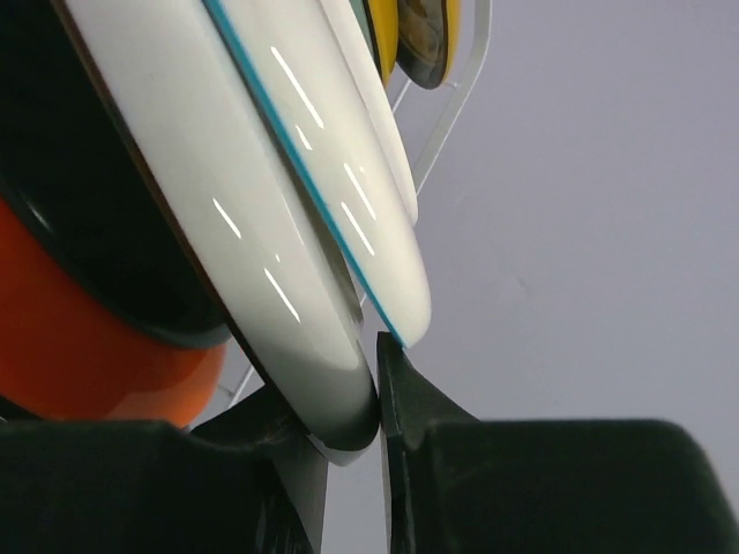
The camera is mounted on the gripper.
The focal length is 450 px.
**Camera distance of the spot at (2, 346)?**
9.5 centimetres

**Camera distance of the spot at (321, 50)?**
7.1 centimetres

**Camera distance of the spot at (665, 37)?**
32.5 centimetres

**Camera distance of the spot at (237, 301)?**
7.6 centimetres

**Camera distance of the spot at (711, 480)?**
3.1 centimetres

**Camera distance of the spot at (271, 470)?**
6.4 centimetres

